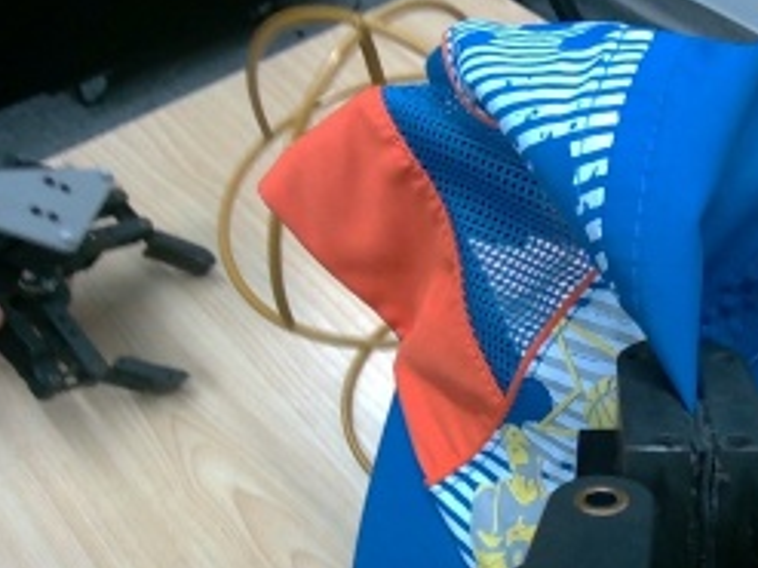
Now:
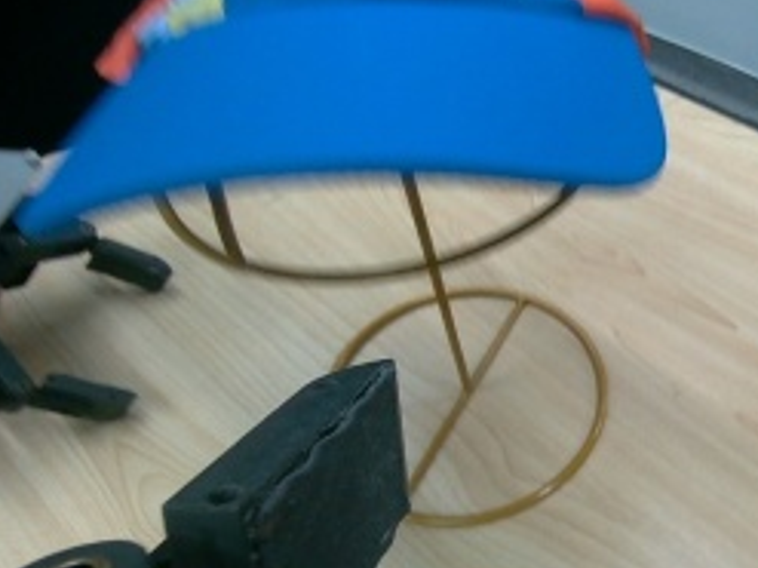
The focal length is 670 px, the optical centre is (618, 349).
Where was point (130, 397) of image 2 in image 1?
[183, 376]
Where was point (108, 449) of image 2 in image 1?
[165, 420]
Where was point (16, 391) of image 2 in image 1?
[94, 371]
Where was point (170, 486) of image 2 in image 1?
[216, 456]
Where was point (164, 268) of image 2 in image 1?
[209, 258]
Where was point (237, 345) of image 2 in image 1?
[272, 331]
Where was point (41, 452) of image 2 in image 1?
[110, 419]
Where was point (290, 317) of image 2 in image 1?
[318, 308]
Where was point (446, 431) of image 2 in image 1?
hidden
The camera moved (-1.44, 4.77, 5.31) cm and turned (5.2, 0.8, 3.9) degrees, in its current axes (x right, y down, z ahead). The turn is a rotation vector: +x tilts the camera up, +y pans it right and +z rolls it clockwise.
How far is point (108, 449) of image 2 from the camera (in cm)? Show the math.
Match in image 1: (165, 420)
Lens distortion: small
Corrected for the turn = (165, 420) rotated by (-5.2, -0.8, -3.9) degrees = (152, 515)
Shift in y = 515 - 449 = 66 px
Pixels from centre = 515 - 349 = 166 px
Depth = (focal length * move down - pixels from centre * move ahead) / shift = (670 * 4.77 - 166 * 5.31) / 66 = (3195.9 - 881.46) / 66 = 2314.44 / 66 = 35.1 cm
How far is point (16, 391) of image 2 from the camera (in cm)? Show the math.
Match in image 1: (94, 371)
Lens distortion: small
Corrected for the turn = (94, 371) rotated by (-5.2, -0.8, -3.9) degrees = (78, 470)
Shift in y = 470 - 391 = 79 px
Pixels from centre = 470 - 349 = 121 px
Depth = (focal length * move down - pixels from centre * move ahead) / shift = (670 * 4.77 - 121 * 5.31) / 79 = (3195.9 - 642.51) / 79 = 2553.39 / 79 = 32.3 cm
